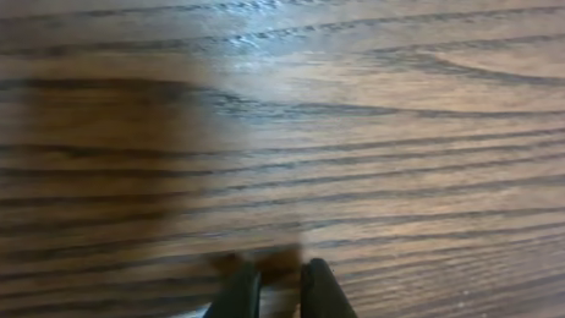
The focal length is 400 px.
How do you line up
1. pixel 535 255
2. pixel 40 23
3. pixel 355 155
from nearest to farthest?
pixel 40 23 → pixel 355 155 → pixel 535 255

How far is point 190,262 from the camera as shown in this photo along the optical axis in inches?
3.78

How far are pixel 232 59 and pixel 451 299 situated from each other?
0.317ft

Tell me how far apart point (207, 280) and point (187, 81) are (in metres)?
0.048

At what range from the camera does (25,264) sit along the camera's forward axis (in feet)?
0.279

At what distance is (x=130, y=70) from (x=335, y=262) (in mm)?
70

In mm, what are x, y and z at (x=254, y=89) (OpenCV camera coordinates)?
(-6, -16, 92)

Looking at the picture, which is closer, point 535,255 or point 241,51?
point 241,51

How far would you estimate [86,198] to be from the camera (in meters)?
0.086

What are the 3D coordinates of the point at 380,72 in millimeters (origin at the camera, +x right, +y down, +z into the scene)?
(25, -22, 101)

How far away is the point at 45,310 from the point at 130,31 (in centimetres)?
6.4

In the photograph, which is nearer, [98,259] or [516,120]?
[98,259]

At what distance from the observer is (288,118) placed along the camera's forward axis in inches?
3.78

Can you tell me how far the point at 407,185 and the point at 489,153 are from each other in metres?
0.028

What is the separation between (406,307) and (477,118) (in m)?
0.059

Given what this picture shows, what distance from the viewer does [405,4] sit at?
9.9cm

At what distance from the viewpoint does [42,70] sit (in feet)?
0.258

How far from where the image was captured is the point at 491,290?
12.7 centimetres

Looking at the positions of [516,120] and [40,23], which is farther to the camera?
[516,120]

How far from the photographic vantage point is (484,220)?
121 mm

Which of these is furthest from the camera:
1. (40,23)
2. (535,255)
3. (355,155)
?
(535,255)

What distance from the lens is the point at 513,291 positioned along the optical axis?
13.0cm

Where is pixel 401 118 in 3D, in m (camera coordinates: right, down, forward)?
(0.032, -0.011, 0.105)
